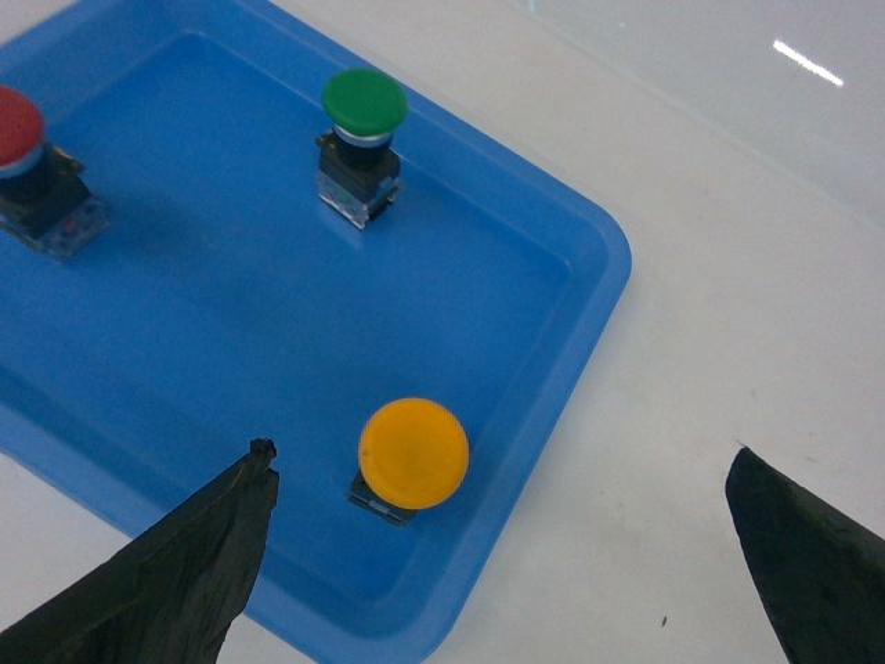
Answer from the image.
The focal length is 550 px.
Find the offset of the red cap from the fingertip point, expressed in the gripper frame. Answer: Left: 17.1 cm; up: 4.0 cm; forward: 13.8 cm.
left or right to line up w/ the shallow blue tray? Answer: Left.
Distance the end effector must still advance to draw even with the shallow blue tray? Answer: 16.0 cm.
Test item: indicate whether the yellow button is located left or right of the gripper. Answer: Left.
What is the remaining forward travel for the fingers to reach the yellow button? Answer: 6.9 cm.
